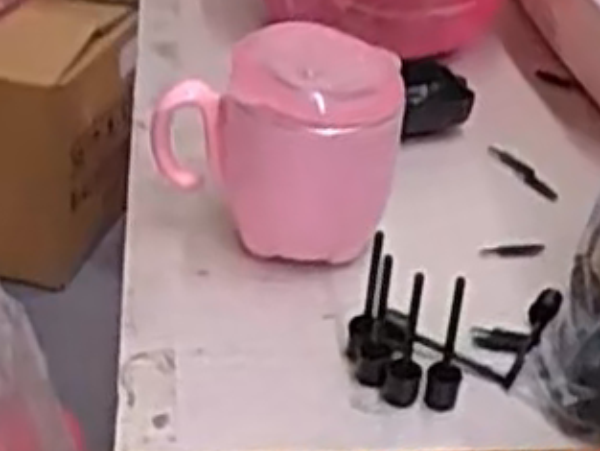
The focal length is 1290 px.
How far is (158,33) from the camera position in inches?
31.86

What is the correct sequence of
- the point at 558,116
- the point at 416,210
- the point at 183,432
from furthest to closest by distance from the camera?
the point at 558,116, the point at 416,210, the point at 183,432

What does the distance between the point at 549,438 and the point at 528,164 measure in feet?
0.687

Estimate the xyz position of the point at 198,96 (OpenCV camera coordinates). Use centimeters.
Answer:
(-4.5, -5.8, 58.2)

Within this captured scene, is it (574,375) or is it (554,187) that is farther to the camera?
(554,187)

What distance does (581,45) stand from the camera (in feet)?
2.570

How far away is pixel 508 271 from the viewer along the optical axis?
63.0 centimetres

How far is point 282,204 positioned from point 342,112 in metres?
0.056

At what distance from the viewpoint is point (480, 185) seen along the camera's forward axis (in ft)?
2.277

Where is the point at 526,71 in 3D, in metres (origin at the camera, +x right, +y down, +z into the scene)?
(0.139, -0.094, 0.785)

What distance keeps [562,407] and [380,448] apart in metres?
0.080

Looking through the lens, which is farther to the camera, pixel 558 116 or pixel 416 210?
pixel 558 116

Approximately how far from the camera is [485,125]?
2.352 feet

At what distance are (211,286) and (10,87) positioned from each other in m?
1.063

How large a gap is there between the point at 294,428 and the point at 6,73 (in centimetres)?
114.5

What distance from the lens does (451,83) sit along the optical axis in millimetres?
729

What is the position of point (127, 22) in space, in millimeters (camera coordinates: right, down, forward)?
(-223, -265, 1695)

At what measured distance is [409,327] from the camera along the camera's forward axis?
0.548 m

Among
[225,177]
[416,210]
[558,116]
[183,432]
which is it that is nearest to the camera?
[183,432]

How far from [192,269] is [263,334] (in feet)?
0.175

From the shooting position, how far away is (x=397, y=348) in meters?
0.549

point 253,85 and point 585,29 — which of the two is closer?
point 253,85

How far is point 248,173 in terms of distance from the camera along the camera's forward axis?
58.5 centimetres
